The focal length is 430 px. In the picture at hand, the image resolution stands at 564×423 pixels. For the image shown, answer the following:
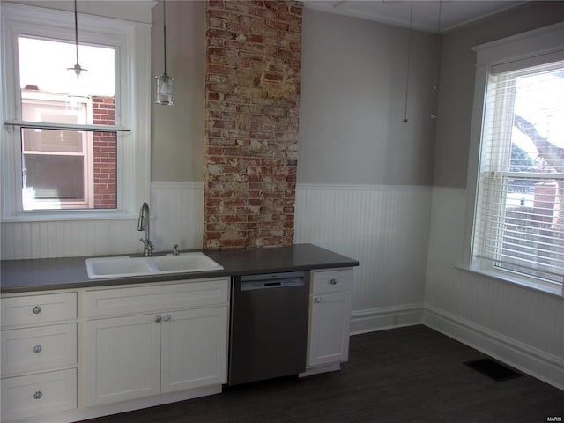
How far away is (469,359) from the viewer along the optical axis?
347 cm

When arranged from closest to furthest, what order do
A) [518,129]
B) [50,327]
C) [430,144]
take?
1. [50,327]
2. [518,129]
3. [430,144]

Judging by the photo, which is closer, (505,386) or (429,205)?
(505,386)

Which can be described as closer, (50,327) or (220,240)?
(50,327)

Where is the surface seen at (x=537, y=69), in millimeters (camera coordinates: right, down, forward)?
(1923, -1073, 3230)

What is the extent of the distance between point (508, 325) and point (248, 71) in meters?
2.85

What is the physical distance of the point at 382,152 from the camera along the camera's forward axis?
3.92 meters

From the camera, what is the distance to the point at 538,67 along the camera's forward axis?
10.5 ft

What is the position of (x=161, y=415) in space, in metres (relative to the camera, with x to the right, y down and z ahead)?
(-0.72, 1.22, 2.56)

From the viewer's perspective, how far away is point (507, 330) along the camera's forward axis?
3453 mm

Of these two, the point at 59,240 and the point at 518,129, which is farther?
the point at 518,129

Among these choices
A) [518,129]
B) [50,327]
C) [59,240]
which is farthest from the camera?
[518,129]

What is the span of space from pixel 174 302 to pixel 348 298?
1.25m

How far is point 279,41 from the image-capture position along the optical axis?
129 inches

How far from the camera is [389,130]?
155 inches

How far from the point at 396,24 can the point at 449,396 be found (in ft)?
10.0

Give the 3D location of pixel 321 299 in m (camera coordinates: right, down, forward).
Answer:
(0.27, 0.61, 2.99)

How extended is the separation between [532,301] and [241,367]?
224 cm

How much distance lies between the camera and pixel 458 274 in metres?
3.89

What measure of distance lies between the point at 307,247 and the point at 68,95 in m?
2.05

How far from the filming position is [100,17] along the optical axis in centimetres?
281

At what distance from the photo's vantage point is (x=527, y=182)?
332 centimetres

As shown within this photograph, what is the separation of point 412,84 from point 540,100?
1108 millimetres
